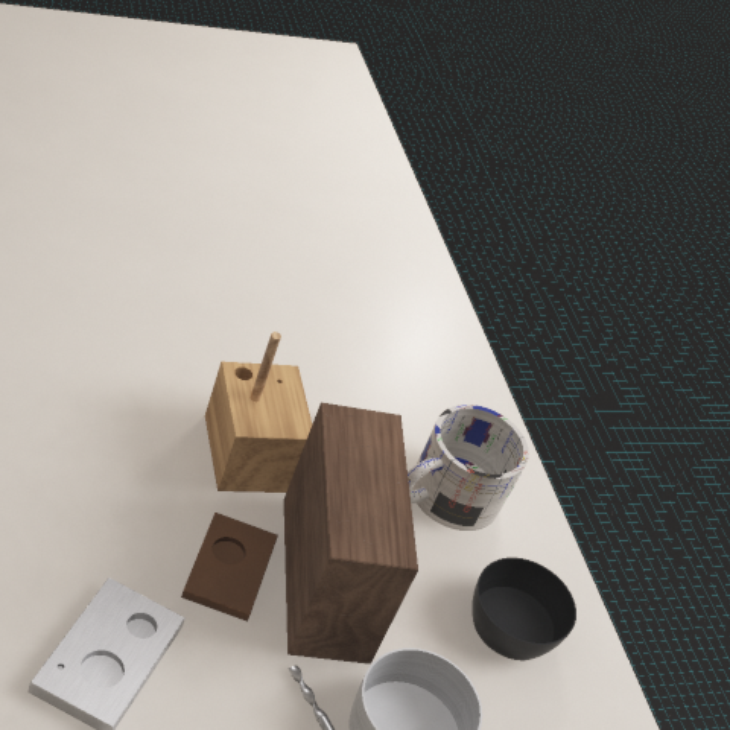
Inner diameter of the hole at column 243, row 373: 14 millimeters
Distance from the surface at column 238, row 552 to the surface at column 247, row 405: 107 millimeters
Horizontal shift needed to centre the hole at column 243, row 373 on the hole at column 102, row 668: 249 millimeters
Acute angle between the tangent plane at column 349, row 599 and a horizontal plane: 90°
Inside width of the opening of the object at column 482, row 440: 67 millimeters
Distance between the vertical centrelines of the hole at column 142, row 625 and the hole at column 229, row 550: 94 millimeters
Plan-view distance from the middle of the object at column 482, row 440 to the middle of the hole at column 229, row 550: 205 millimeters
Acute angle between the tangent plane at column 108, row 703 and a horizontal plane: 0°
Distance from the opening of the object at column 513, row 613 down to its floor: 27 millimeters
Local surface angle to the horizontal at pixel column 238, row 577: 0°
